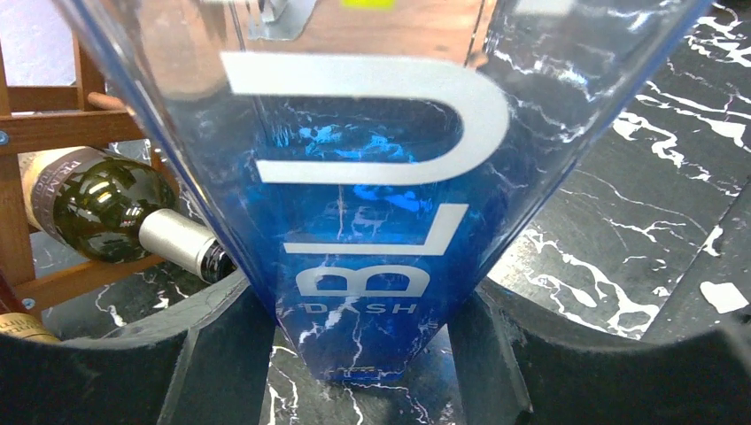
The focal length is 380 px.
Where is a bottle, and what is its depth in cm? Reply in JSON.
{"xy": [100, 199], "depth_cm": 24.3}
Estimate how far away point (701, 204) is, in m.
0.24
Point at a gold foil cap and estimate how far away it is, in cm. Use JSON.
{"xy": [22, 327], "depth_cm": 15.6}
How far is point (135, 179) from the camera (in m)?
0.25
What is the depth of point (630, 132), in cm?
28.2
